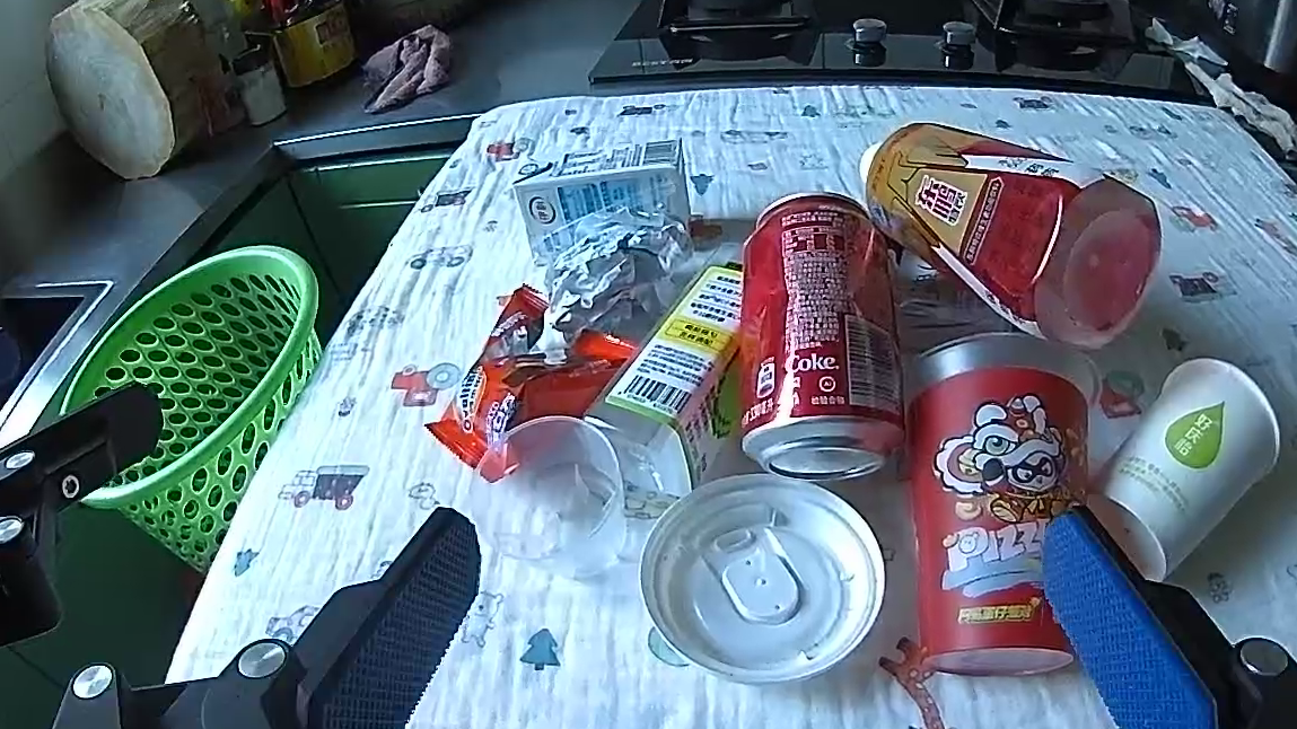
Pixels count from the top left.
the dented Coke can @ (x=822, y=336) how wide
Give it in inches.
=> Approximately 2.5 inches.
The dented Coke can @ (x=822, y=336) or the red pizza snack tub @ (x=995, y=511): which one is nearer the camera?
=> Pretty sure it's the red pizza snack tub.
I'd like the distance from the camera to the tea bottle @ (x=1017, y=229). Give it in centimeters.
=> Its depth is about 23.3 centimeters.
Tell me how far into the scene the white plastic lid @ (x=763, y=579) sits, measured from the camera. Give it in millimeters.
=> The camera is 265 millimeters from the white plastic lid @ (x=763, y=579).
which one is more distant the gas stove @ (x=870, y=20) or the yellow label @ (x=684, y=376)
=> The gas stove is the farther one.
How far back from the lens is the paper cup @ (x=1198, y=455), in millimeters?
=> The depth is 228 millimeters.
